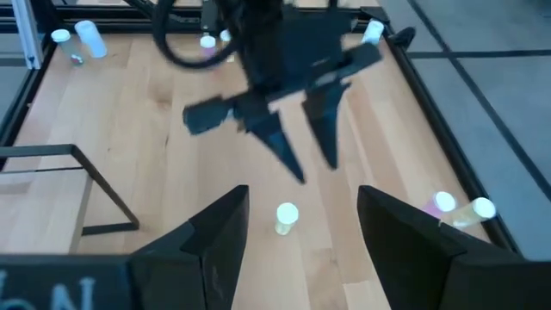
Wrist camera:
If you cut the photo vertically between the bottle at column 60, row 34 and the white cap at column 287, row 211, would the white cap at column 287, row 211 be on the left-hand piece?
no
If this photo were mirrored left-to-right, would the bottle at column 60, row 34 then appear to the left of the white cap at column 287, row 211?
no
